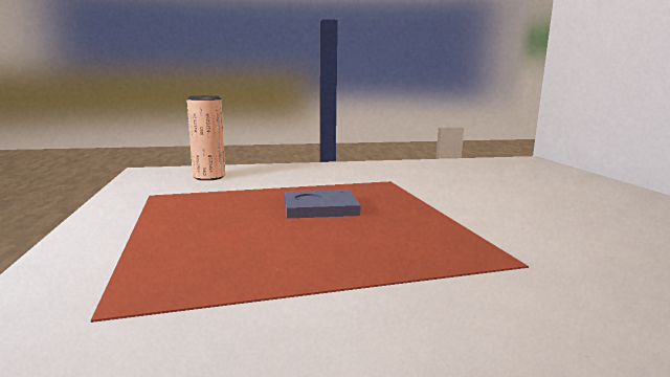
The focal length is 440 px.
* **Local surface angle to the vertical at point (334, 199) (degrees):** 90
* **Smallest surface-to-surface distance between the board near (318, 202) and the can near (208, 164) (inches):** 6.8
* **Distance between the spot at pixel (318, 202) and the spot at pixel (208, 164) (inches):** 9.7
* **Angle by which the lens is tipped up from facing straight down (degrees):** 75
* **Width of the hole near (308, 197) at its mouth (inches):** 1.4
